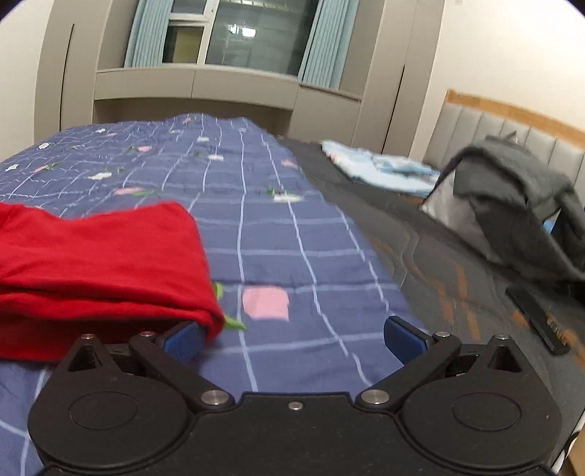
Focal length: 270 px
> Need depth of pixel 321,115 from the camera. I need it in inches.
66.4
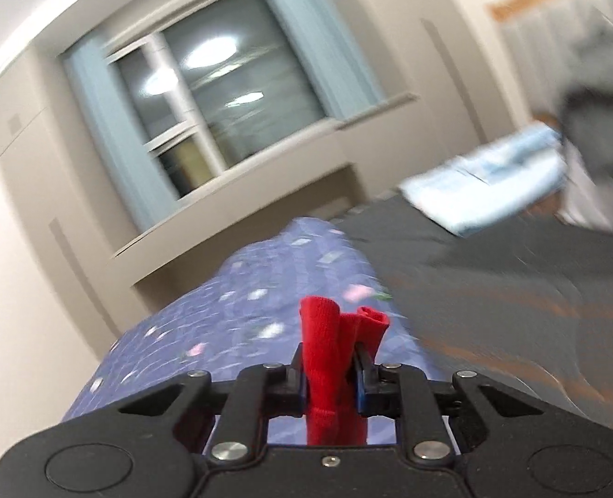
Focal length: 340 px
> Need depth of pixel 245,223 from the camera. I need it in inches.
72.6
